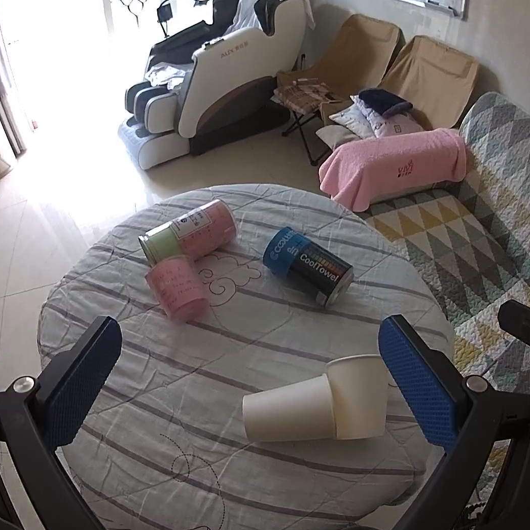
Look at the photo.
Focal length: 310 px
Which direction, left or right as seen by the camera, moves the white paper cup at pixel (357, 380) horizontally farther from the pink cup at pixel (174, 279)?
right

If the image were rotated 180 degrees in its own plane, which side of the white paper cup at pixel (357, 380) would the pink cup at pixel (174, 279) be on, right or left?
right

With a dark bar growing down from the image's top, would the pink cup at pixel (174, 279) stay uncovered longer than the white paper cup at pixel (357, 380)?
no

